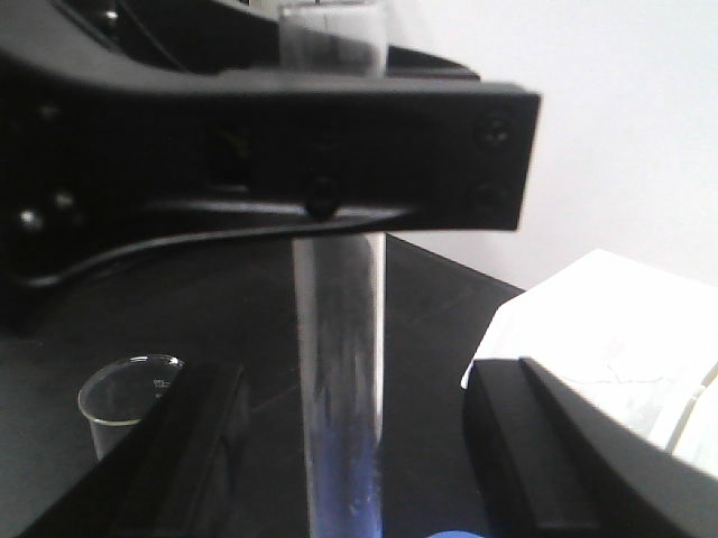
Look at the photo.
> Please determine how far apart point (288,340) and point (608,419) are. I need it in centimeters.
60.6 cm
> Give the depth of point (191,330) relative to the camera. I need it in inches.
27.3 in
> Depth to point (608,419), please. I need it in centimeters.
8.7 cm
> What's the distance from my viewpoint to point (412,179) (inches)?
3.2 in
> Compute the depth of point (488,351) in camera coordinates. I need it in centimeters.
49.3 cm
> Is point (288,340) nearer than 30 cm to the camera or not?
No
